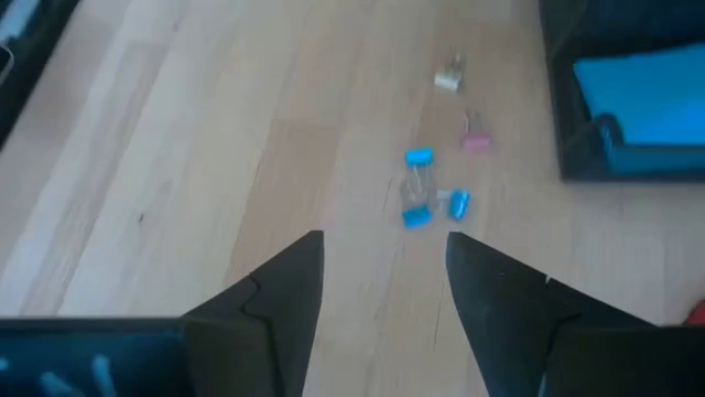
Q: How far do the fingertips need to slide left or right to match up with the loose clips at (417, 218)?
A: I'd say 2.7 cm right.
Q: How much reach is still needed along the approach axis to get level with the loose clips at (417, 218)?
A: Still 9.2 cm.
